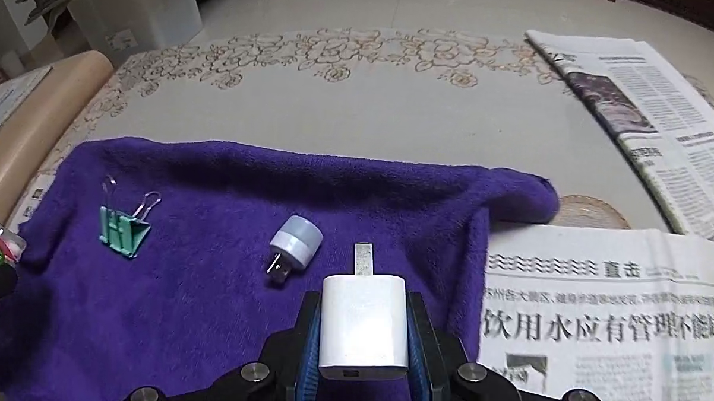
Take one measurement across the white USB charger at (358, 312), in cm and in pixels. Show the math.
Real span ~ 2.4 cm
Edges: (321, 312), (407, 312)
Span in pixels = 407 - 321 = 86 px
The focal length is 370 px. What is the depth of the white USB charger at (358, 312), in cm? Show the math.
Distance = focal length * real span / span in pixels = 370 * 2.4 / 86 = 10.3 cm
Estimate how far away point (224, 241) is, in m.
0.209
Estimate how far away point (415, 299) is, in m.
0.108
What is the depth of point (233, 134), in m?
0.276
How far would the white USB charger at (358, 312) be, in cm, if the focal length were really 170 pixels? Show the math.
Distance = focal length * real span / span in pixels = 170 * 2.4 / 86 = 4.7 cm
